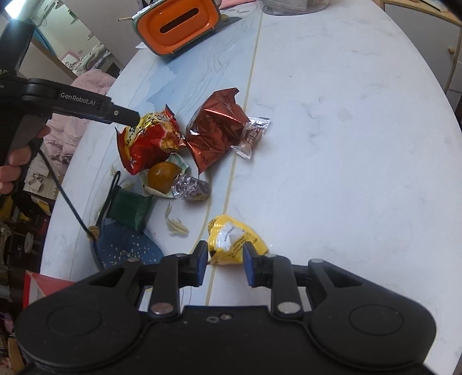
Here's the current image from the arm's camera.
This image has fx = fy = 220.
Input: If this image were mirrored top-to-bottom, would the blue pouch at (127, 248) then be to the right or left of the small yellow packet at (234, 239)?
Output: Left.
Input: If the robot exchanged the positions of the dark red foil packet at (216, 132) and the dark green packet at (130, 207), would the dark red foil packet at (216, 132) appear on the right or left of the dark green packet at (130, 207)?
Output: Left.
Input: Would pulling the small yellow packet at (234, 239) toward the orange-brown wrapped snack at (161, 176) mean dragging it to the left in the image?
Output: Yes.
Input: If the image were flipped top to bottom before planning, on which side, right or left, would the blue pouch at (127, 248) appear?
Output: Left.
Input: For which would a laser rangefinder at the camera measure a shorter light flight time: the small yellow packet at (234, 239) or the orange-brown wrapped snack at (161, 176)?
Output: The small yellow packet.
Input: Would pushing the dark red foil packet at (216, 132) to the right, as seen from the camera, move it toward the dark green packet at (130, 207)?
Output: No.
